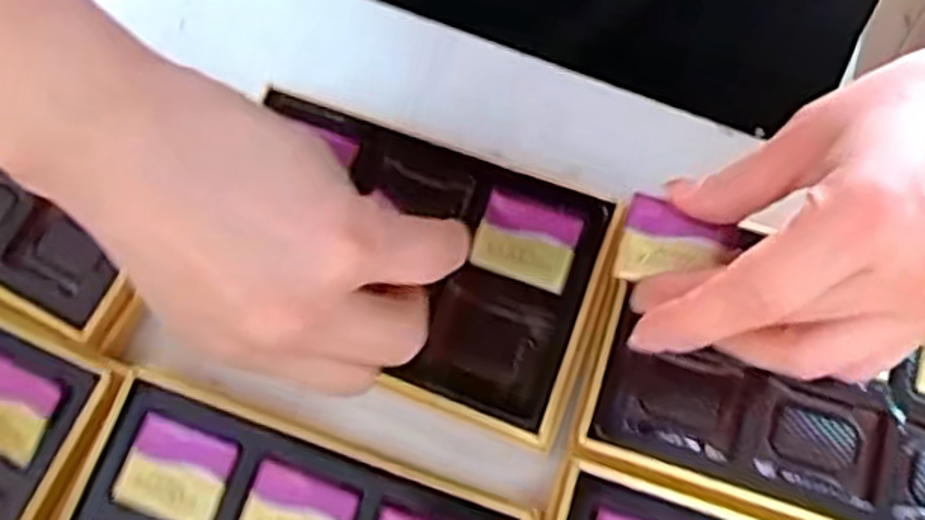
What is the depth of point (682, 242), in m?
0.297
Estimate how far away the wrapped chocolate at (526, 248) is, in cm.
34.1
